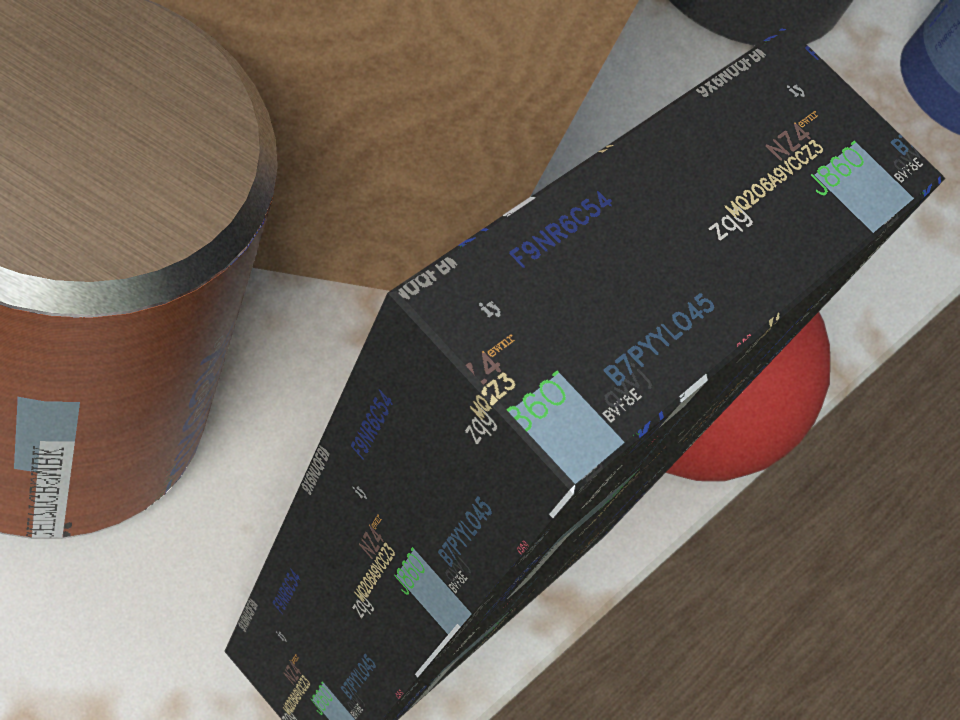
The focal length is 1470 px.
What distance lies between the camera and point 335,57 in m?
0.316

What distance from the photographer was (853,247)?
231 millimetres

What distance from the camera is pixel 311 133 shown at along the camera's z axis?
0.339 m

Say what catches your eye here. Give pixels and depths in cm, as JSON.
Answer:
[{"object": "box", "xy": [564, 376], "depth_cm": 20.3}]

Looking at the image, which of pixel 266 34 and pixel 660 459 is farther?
pixel 266 34

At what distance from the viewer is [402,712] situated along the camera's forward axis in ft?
1.074

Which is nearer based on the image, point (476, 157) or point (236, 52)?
point (236, 52)

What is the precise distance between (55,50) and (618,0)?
11.2 cm

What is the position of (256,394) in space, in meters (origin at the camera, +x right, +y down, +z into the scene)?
(-0.056, 0.009, 0.371)

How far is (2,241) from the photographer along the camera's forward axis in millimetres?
247

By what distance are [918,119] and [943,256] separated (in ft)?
0.180

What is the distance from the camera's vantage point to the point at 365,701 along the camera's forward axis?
0.289 metres

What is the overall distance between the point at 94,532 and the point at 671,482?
0.495 ft

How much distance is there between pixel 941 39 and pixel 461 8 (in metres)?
0.236

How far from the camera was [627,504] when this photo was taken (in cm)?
33.1

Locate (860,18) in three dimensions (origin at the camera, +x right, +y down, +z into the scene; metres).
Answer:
(0.131, -0.118, 0.507)

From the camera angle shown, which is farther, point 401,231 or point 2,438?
point 401,231

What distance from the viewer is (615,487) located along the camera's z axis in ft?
0.822
